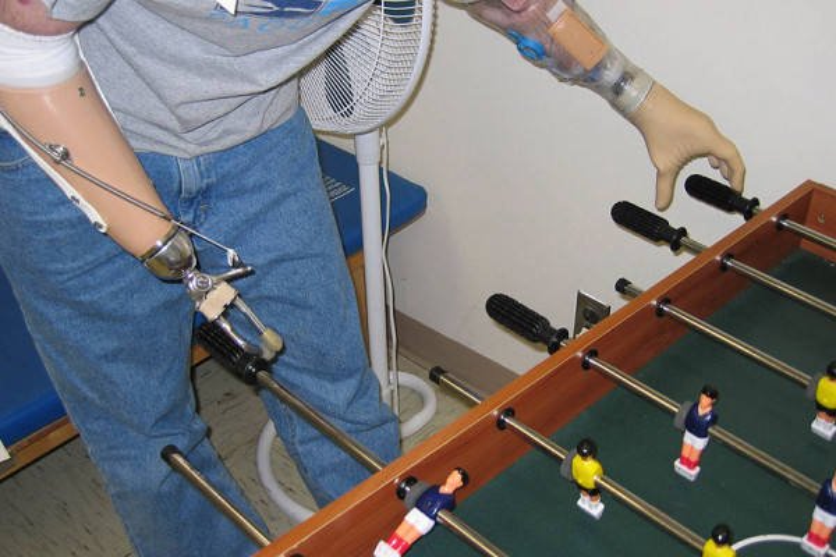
So is the red and white foosball player figure seen at <697, 432> further from the camera than 1 metre, would you say? Yep.
Which is closer: the yellow foosball player figure seen at <588, 476>, the flesh-colored prosthetic hand seen at <682, 141>? The yellow foosball player figure.
Compute the norm of the vector from the yellow foosball player figure seen at <588, 476> to the flesh-colored prosthetic hand seen at <682, 141>. Measure in meters. No need to be exact. 0.6 metres.
Pick the nearer of the point at <89, 254> and the point at <643, 35>. The point at <89, 254>.
Estimate the distance from the camera to the point at <772, 389>. Measure in meters. No need to be exact. 1.5 metres.
